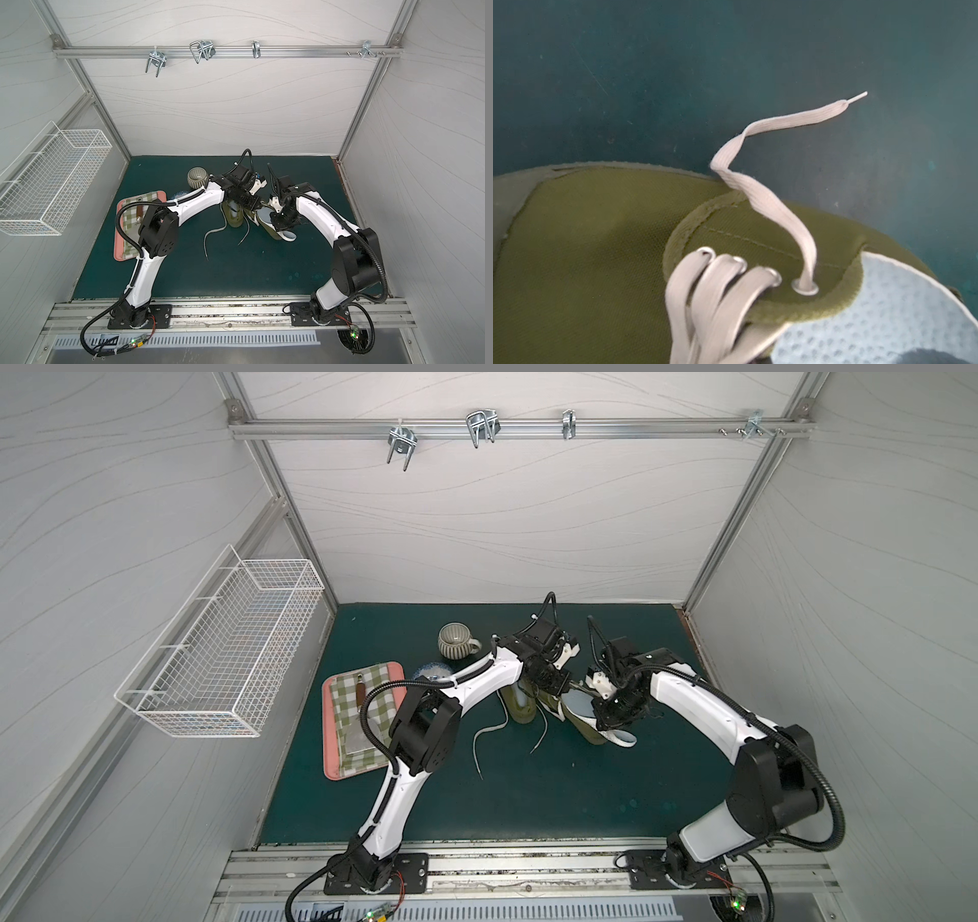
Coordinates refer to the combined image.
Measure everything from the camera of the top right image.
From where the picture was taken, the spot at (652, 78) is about 175 mm away.
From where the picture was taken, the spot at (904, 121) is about 250 mm away.
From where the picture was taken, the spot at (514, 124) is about 148 mm away.
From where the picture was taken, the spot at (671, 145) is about 175 mm away.
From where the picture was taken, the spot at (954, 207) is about 265 mm away.
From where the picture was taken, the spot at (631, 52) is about 172 mm away.
